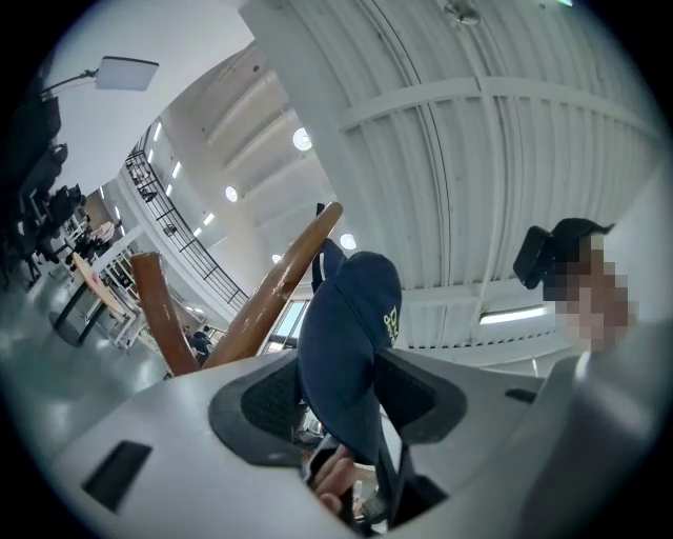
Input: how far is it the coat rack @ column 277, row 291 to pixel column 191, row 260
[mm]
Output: 6471 mm.
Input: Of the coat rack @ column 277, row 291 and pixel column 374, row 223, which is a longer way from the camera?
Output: Pixel column 374, row 223.
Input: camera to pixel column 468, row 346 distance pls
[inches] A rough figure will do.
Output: 104 in.
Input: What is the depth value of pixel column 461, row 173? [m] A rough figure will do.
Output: 1.00 m.
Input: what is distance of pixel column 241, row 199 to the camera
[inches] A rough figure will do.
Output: 216 in.
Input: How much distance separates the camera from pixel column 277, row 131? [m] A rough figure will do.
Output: 3.74 m.
